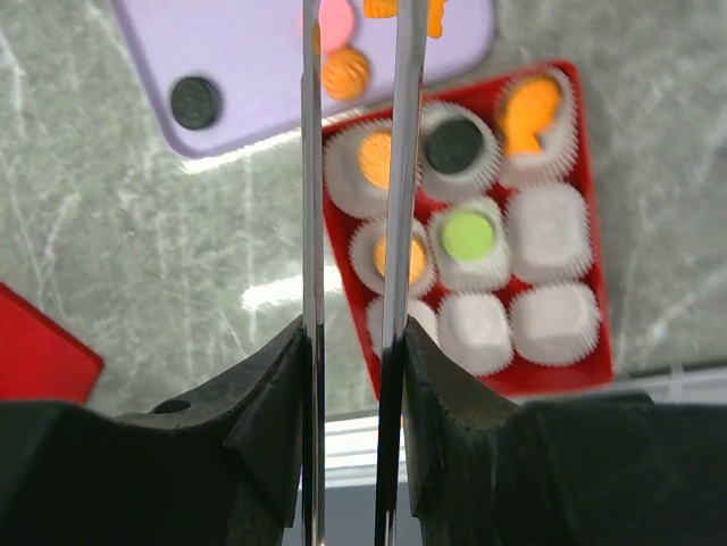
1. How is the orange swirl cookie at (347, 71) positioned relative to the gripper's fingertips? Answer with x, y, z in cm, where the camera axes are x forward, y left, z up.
[21.0, 1.5, 17.9]
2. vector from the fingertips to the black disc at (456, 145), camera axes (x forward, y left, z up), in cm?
[21.1, -7.3, 12.0]
